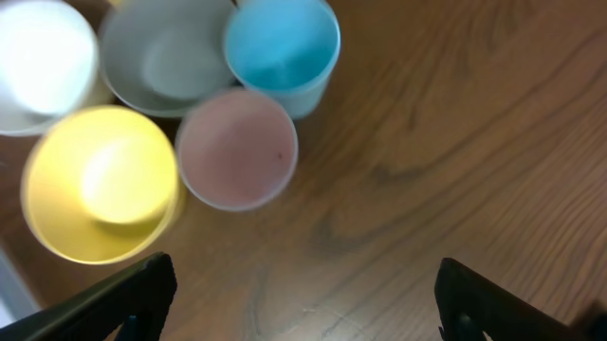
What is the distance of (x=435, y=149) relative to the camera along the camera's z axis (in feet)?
0.87

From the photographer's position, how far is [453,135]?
0.27m

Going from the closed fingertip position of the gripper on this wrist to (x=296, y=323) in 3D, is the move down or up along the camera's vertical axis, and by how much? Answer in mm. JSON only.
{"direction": "down", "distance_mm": 91}

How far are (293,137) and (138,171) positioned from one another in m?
0.17

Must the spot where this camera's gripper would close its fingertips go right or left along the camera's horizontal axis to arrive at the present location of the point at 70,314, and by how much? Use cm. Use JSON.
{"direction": "left", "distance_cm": 4.3}

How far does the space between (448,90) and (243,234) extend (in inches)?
8.70

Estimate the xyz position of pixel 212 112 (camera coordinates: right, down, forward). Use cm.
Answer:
(-5.9, -3.8, 20.6)

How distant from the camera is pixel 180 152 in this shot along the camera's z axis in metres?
0.19

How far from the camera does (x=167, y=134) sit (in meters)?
0.28

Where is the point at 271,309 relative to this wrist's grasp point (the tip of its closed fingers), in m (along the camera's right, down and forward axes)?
(-0.024, 0.080, 0.157)

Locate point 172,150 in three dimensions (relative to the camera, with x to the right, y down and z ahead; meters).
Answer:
(-0.096, -0.014, 0.230)

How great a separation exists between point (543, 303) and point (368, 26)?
0.28 m

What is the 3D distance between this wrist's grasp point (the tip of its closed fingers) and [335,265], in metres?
0.17

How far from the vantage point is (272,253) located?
25.9cm

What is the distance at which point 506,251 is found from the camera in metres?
0.25

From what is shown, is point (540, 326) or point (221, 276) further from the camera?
point (221, 276)

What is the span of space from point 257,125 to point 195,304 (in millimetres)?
157

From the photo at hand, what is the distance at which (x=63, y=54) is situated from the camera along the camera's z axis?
0.29 m

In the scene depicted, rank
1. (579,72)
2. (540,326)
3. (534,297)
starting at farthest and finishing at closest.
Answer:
(579,72)
(534,297)
(540,326)

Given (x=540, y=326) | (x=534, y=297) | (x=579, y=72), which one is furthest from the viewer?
(x=579, y=72)

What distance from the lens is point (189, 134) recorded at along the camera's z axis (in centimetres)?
19.8

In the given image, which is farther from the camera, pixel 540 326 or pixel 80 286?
pixel 80 286

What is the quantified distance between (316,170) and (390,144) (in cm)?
6.8

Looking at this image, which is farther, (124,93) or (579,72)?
(579,72)

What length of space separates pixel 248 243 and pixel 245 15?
6.96 inches

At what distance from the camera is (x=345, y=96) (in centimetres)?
27.8

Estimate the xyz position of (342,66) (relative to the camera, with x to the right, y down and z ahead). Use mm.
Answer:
(39, -94, 282)
